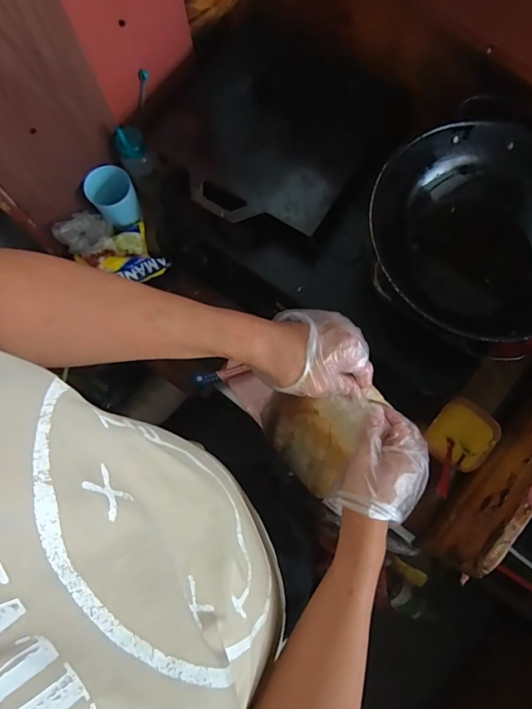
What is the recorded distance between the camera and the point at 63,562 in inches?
8.21

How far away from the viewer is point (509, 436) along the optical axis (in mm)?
582

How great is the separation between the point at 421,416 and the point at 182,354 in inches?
15.89

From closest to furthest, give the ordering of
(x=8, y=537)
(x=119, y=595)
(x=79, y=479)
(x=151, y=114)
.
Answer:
(x=8, y=537) < (x=119, y=595) < (x=79, y=479) < (x=151, y=114)

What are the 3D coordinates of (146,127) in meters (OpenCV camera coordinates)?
(-0.181, -0.349, 0.752)

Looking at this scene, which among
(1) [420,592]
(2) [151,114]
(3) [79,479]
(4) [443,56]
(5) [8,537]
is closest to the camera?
(5) [8,537]

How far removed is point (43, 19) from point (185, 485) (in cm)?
60.8

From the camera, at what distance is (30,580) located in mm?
192

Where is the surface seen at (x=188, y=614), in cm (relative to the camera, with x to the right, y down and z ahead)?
(-4.4, 15.1, 23.3)

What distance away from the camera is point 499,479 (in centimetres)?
50.0

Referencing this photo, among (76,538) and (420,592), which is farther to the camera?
(420,592)

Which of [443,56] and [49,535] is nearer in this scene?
[49,535]

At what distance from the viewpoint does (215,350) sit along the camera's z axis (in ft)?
1.316

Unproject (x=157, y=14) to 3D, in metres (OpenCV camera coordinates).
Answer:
(-0.143, -0.468, 0.686)

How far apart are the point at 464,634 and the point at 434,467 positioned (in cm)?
75.2

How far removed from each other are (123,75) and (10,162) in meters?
0.208

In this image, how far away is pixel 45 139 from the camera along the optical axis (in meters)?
0.699

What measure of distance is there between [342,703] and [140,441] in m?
0.258

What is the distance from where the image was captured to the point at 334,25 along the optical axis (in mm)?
691

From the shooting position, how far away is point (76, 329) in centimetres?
38.0

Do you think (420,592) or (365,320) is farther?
(420,592)

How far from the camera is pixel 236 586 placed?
1.002ft

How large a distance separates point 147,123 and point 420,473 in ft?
2.239
